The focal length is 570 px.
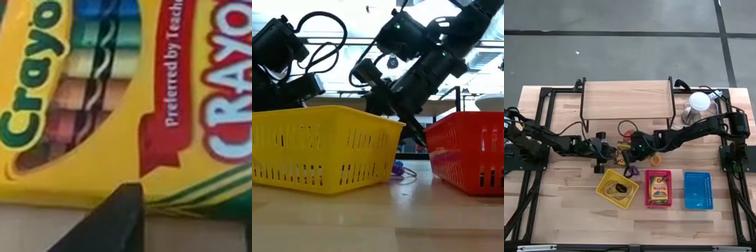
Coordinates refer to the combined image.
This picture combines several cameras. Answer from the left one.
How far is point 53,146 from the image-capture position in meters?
0.125

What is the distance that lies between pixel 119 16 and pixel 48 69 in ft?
0.069

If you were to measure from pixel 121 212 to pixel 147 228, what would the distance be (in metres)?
0.034

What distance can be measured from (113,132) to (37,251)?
33 mm

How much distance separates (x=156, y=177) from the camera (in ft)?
0.382

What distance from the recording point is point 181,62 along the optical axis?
0.125 m

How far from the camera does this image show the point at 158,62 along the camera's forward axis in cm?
12.6

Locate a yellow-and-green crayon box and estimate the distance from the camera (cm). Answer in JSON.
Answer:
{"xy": [191, 65], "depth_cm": 12.4}

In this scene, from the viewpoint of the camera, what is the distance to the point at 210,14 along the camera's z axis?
0.128m

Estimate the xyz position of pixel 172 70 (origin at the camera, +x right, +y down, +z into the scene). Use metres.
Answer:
(0.010, -0.012, 0.125)

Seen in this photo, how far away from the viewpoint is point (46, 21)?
140 millimetres

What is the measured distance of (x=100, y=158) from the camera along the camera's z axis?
12.1 cm

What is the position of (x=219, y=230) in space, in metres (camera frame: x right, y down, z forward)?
(0.020, 0.022, 0.122)

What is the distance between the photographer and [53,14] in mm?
140

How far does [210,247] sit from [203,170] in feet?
0.059
